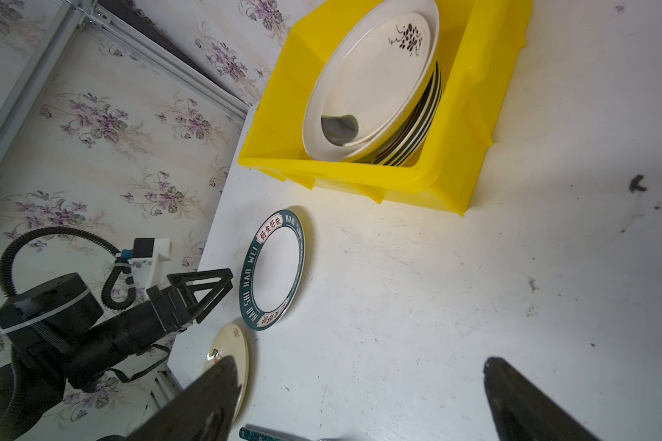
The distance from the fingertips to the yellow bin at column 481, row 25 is 0.21 metres.
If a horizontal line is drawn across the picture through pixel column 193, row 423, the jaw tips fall above it.
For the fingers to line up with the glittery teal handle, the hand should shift 0.12 metres to the left.
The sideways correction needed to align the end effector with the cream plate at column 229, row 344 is 0.22 metres to the left.
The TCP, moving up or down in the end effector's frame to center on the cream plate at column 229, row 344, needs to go 0.29 metres down.
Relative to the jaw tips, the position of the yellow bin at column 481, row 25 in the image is higher.
